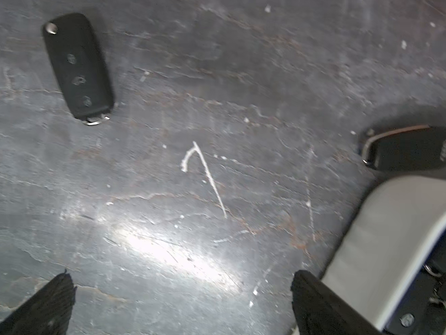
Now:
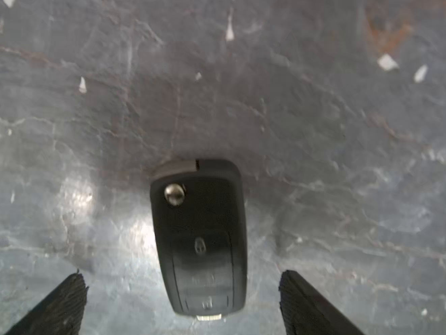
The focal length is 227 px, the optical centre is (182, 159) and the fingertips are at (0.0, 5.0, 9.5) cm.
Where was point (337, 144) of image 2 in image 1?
[148, 7]
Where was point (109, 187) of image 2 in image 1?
[28, 50]
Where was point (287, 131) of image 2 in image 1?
[118, 4]
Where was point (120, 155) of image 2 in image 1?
[31, 29]
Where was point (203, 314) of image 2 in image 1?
[90, 114]
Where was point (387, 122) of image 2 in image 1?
out of view
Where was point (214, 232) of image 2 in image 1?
[80, 51]
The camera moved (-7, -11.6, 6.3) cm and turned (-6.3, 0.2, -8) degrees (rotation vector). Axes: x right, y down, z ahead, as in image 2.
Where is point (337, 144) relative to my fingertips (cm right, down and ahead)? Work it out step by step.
In image 1: (148, 7)
Lens distortion: small, but non-square pixels can throw off triangulation
Estimated depth ≈ 8.8 cm
Right of the camera = (x - centre x) × depth / focal length = (337 - 182) × 8.8 / 227 = 6.0 cm
Down from the camera = (y - centre y) × depth / focal length = (144 - 159) × 8.8 / 227 = -0.6 cm
From the fingertips = (right, down, depth) - fingertips = (6.0, -0.6, 8.8) - (0.0, 5.0, 9.5) = (6.0, -5.6, -0.7) cm
Would the fingertips close on that exact spot? no
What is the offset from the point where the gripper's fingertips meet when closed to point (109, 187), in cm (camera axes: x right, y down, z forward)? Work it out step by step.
In image 1: (28, 50)
Lens distortion: small, but non-square pixels can throw off triangulation
Estimated depth ≈ 9.1 cm
Right of the camera = (x - centre x) × depth / focal length = (109 - 182) × 9.1 / 227 = -2.9 cm
Down from the camera = (y - centre y) × depth / focal length = (187 - 159) × 9.1 / 227 = 1.1 cm
From the fingertips = (right, down, depth) - fingertips = (-2.9, 1.1, 9.1) - (0.0, 5.0, 9.5) = (-2.9, -3.9, -0.4) cm
Would the fingertips close on that exact spot? no
